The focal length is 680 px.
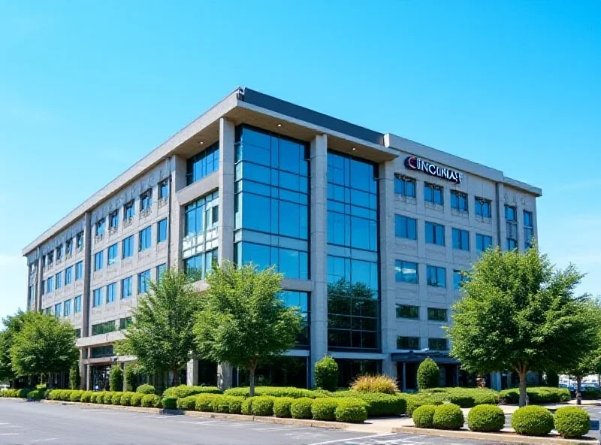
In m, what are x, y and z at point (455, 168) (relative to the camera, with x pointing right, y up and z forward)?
(12.29, 4.31, 54.22)

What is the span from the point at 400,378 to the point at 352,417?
2211 cm

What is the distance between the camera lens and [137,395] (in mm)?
40188

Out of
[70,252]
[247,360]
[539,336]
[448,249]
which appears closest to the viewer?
[539,336]

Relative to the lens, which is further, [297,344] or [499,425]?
[297,344]

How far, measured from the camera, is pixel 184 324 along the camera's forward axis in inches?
1569

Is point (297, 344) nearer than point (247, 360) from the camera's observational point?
No

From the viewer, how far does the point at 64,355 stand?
58719mm

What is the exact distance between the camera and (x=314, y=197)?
44094 millimetres

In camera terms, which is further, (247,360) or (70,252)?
(70,252)

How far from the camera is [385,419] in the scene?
1142 inches

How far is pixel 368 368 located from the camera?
4588 cm

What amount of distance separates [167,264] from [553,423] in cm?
3214

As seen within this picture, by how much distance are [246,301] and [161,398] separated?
8.75 metres

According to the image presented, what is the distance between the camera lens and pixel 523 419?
827 inches

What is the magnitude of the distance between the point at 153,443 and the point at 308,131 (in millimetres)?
27190

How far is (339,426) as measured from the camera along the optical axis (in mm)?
25531

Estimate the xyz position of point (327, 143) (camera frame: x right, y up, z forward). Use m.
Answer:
(1.83, 5.25, 45.75)

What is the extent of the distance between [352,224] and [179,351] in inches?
586

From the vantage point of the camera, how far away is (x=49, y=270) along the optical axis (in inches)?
3127

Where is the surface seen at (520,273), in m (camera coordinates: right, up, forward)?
(8.58, -2.00, 26.64)

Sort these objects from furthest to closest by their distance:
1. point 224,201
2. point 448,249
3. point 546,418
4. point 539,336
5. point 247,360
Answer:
1. point 448,249
2. point 224,201
3. point 247,360
4. point 539,336
5. point 546,418

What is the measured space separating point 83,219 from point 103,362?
608 inches
